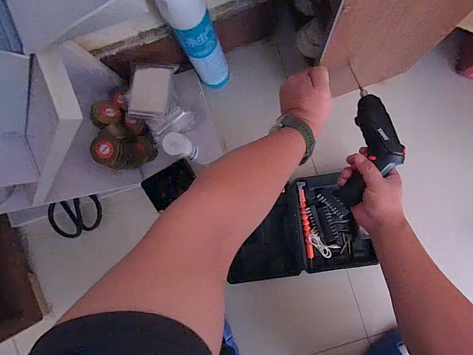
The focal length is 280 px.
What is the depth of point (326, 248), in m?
0.63
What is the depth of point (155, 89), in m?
0.55
